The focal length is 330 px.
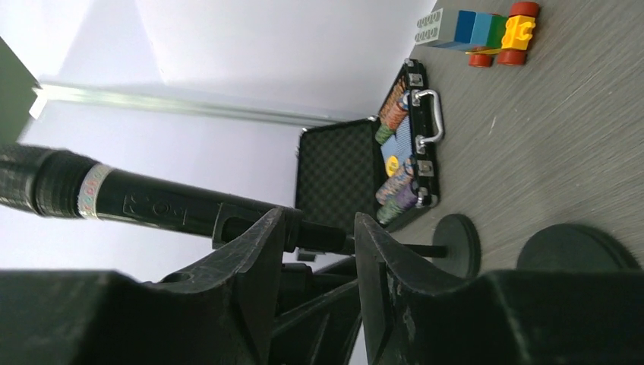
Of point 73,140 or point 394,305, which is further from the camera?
point 73,140

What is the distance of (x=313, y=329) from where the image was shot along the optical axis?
0.228 m

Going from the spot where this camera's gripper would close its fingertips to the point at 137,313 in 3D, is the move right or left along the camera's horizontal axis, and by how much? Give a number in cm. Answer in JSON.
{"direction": "left", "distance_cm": 2.0}

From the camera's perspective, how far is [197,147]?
34.41 inches

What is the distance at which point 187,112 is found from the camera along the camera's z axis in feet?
2.991

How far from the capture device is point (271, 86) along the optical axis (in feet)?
2.843

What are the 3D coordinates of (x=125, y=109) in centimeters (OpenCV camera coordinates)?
(-54.4, -20.2, 89.5)

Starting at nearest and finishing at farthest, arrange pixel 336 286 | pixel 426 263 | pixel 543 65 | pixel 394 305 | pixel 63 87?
pixel 394 305 → pixel 426 263 → pixel 336 286 → pixel 543 65 → pixel 63 87

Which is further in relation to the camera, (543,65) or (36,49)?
(36,49)

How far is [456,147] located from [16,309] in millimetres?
520

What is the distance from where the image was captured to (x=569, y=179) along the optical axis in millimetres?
293

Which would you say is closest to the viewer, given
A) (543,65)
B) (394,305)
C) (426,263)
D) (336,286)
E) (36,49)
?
(394,305)

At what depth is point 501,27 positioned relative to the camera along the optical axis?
1.164 feet

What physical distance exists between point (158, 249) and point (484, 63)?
74.3cm

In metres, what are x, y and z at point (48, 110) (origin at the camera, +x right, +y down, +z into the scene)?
(-0.731, -0.193, 0.864)

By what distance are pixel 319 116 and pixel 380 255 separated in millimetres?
883

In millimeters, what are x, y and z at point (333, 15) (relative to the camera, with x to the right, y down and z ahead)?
(20, -346, 674)

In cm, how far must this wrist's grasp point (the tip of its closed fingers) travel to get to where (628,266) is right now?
23.2

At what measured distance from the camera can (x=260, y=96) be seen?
0.905 metres

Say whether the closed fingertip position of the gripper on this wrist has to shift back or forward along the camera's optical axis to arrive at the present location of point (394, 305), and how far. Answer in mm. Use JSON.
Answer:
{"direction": "back", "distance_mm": 85}

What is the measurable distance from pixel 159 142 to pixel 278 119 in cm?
32.3

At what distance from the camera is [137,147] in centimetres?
85.2

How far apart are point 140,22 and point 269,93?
1.086 ft

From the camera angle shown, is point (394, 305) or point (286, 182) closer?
point (394, 305)

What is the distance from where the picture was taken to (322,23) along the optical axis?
692mm

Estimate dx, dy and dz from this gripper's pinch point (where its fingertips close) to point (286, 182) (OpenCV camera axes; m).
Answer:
(-0.095, -0.018, 0.718)
